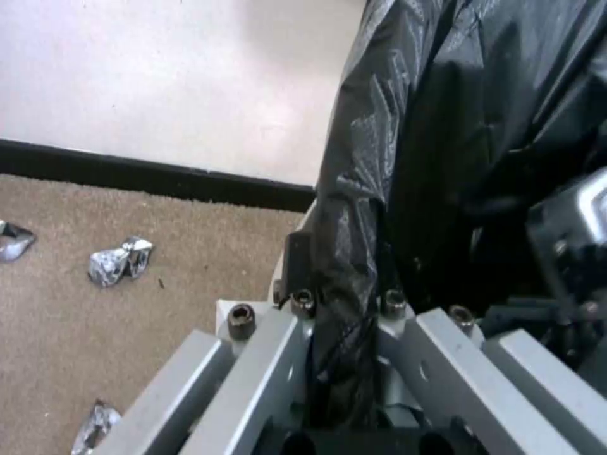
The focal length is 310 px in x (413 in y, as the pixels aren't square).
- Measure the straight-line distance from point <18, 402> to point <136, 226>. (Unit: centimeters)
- 23.6 centimeters.
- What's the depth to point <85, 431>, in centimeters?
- 37.9 centimeters.
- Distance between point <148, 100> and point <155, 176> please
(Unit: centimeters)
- 11.9 centimeters.
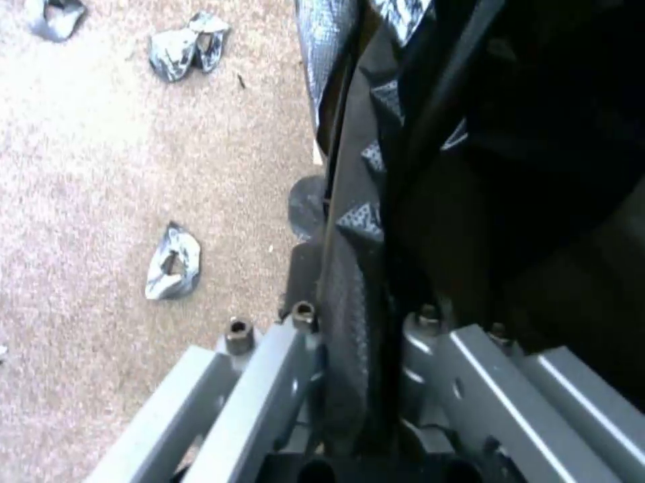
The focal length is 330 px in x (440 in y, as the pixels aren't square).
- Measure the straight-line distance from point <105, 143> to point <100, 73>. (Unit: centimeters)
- 6.9 centimeters.
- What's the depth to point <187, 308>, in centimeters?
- 33.4 centimeters.
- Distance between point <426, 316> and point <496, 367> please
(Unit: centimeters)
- 2.9 centimeters.
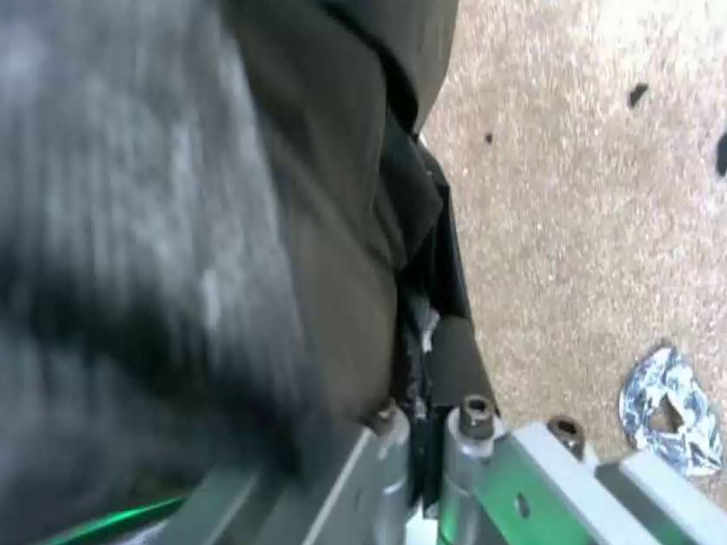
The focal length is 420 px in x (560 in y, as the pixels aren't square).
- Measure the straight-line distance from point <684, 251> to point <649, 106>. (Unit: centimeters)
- 8.6 centimeters.
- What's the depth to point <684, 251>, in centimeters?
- 29.7 centimeters.
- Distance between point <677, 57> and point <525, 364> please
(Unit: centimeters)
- 20.7 centimeters.
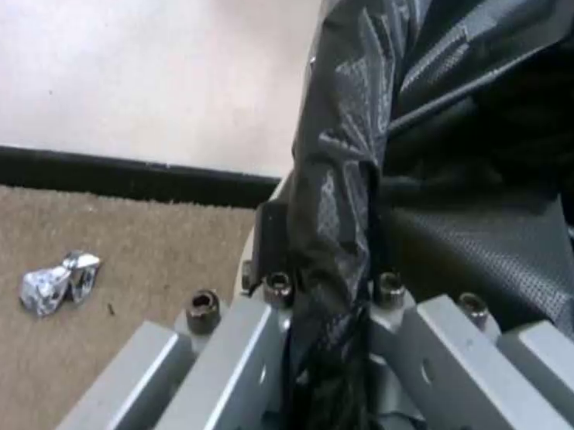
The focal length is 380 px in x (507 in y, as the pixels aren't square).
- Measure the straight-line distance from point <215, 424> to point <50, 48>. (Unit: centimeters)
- 47.7 centimeters.
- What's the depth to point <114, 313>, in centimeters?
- 48.7 centimeters.
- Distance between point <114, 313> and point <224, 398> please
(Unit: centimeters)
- 47.1 centimeters.
